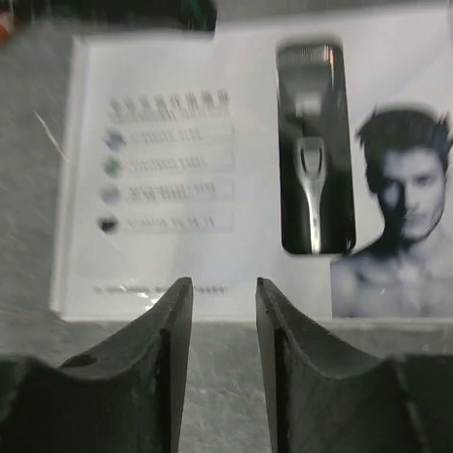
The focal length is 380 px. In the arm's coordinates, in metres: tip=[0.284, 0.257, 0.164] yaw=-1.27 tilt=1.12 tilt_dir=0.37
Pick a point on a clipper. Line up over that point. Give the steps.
Clipper: at (312, 90)
Spot straight below the gripper: (248, 303)
Offset right in the picture ≈ 0.048 m
Offset up in the picture ≈ 0.140 m
Picture right, in the arm's axes = (cos(yaw), sin(yaw)) = (cos(-1.27), sin(-1.27)) = (0.296, -0.955)
Picture up, in the arm's axes = (-sin(yaw), cos(yaw)) = (0.955, 0.296)
Move = offset right · picture right + offset up · picture up = 0.048 · (0.296, -0.955) + 0.140 · (0.955, 0.296) = (0.148, -0.004) m
New position = tip + move = (0.284, 0.257) + (0.148, -0.004) = (0.432, 0.253) m
Length of the move = √(0.148² + (-0.004)²) = 0.148 m
Lined up to begin with (within 0.02 m)? 0.148 ≥ 0.02, so no
